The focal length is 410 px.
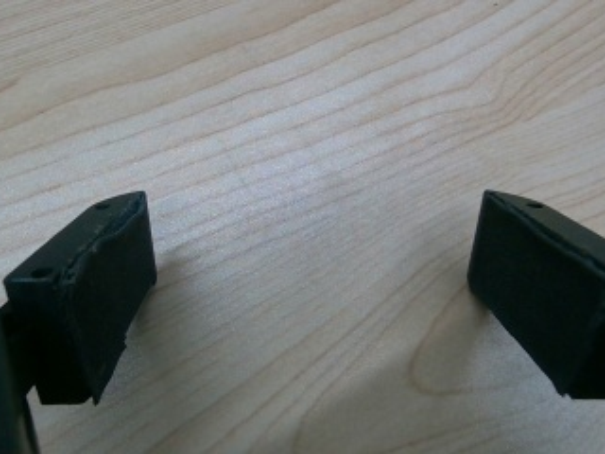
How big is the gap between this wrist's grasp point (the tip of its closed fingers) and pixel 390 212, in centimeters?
2.3

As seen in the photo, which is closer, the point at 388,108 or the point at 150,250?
the point at 150,250

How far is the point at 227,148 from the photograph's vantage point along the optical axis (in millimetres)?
116

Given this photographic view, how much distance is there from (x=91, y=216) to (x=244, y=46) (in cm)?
8.3

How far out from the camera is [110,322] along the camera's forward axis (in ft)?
0.23

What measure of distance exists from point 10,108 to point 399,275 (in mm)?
122

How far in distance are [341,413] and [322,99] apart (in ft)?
0.29

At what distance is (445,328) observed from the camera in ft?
0.32

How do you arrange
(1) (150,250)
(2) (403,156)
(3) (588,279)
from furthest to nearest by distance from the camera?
(2) (403,156), (1) (150,250), (3) (588,279)

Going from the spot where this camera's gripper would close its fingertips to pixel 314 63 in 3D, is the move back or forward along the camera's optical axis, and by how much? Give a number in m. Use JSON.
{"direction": "forward", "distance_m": 0.023}

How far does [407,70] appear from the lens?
0.13 m

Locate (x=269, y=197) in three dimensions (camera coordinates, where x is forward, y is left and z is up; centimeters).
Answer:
(11.1, 0.9, 0.8)

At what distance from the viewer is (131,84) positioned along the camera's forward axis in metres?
0.12

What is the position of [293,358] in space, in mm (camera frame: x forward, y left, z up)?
(94, 2, -30)

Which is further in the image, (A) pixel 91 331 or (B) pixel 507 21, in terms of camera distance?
(B) pixel 507 21

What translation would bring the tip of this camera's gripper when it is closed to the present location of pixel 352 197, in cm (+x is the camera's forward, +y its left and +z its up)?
(0.4, -1.3, 0.3)

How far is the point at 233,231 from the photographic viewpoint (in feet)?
0.35

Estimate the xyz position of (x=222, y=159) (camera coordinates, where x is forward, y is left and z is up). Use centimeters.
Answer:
(11.5, 2.3, 1.9)

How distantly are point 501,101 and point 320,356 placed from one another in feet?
0.31

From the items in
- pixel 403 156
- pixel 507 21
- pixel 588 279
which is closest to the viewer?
pixel 588 279

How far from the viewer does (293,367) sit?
0.09 m

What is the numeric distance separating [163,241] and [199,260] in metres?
0.01

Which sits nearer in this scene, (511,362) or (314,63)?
(511,362)

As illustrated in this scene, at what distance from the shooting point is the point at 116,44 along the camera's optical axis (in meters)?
0.13

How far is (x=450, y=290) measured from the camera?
0.337 ft

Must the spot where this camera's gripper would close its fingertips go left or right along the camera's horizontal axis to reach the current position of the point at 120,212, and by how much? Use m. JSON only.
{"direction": "left", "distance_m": 0.036}

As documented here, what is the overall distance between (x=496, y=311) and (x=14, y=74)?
15.1 cm
